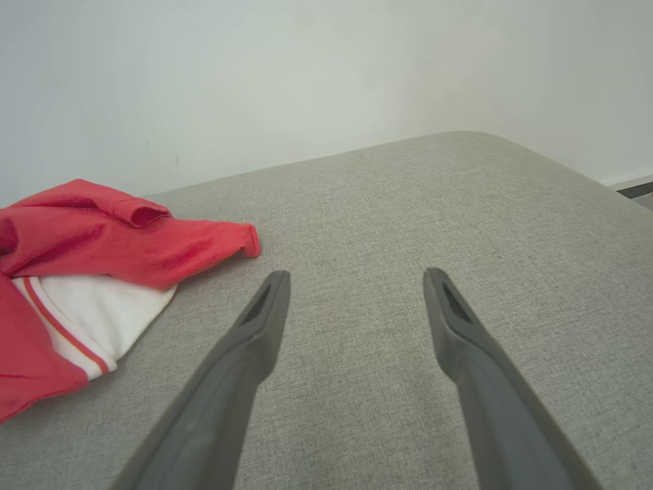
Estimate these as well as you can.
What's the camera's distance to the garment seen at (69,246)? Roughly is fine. around 24 cm
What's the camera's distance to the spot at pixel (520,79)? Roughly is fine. around 61 cm
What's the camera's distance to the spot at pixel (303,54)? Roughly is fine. around 56 cm
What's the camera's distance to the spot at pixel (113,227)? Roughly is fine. around 24 cm
